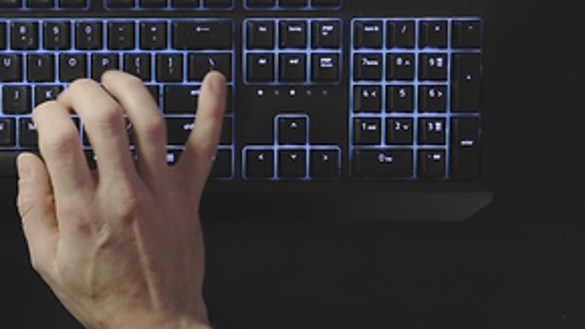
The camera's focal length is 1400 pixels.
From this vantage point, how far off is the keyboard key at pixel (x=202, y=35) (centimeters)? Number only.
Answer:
82
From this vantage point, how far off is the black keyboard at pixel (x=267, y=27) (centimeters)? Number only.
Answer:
82
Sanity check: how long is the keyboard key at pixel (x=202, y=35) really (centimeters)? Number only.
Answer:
3
